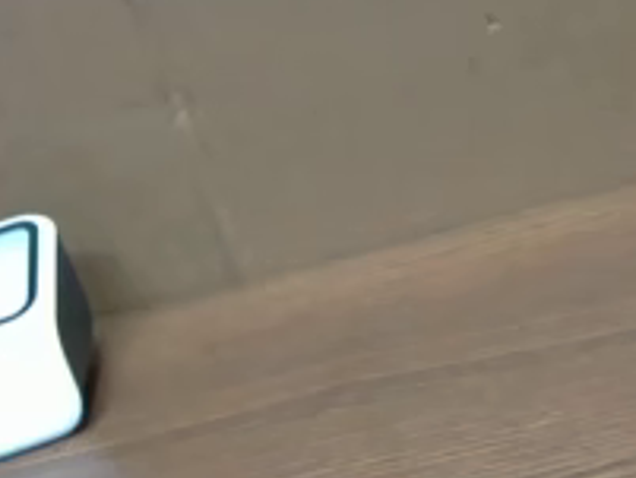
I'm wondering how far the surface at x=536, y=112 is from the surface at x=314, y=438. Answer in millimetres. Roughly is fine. approx. 244 millimeters
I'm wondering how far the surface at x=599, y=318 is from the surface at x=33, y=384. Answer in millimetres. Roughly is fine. approx. 288 millimeters
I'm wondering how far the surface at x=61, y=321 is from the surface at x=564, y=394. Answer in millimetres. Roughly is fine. approx. 271 millimeters
